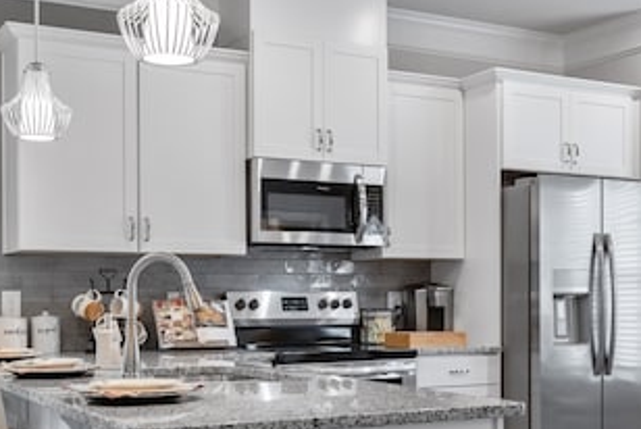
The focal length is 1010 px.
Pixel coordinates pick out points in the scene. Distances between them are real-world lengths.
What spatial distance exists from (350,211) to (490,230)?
0.76 m

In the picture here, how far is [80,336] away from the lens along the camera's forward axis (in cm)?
462

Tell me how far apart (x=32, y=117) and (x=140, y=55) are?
100cm

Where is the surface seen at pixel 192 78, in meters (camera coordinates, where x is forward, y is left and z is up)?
(4.64, 0.58, 0.61)

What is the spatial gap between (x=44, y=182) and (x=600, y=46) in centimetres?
337

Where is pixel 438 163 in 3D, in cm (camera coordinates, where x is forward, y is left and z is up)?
(538, -62, 26)

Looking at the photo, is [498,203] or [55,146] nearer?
[55,146]

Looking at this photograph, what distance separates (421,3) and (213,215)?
1.73 m

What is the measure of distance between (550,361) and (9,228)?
2632 mm

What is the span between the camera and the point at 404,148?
17.3ft

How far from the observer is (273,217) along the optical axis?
477 cm

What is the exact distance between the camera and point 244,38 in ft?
15.8

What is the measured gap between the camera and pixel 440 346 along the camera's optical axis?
500 centimetres

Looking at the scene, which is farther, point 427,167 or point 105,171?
point 427,167

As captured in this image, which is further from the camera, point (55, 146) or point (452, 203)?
point (452, 203)

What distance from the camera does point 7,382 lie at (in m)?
2.81

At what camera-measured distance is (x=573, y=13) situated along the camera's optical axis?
571 centimetres

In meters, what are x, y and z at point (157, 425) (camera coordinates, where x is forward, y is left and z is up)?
(1.82, 0.30, -0.39)

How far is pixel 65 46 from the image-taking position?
438 cm

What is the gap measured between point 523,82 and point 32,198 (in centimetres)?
259

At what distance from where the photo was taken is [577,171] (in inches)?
217
